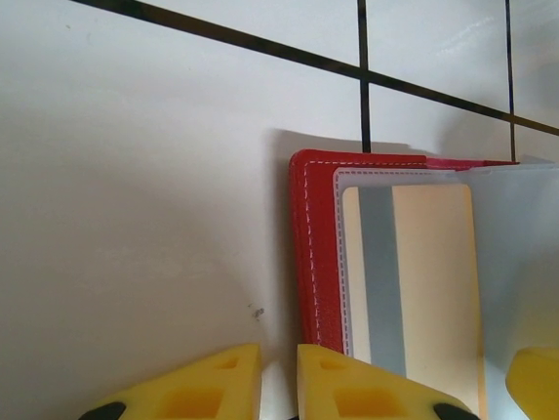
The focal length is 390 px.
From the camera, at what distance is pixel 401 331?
0.113m

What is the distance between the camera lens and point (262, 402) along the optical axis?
0.096m

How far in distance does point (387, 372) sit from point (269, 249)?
0.133 feet

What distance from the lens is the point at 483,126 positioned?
6.51 inches

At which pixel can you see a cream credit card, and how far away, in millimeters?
(417, 277), 118 millimeters

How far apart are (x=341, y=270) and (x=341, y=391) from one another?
3.7cm

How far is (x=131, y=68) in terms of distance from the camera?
8.1 centimetres

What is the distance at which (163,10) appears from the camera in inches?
3.39

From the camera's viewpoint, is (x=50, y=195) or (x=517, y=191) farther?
(x=517, y=191)

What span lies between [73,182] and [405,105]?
108 millimetres

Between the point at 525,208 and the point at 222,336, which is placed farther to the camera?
the point at 525,208

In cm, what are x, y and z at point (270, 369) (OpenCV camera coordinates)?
(-0.2, 4.1, 9.7)

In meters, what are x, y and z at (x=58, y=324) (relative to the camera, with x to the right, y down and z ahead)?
(-0.042, 0.022, 0.071)

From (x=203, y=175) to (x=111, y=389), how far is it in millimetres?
49

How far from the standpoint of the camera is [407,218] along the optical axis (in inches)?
4.62

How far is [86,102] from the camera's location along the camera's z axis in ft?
0.249

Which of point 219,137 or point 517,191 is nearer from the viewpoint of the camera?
point 219,137

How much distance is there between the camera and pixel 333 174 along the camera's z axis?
0.102 metres
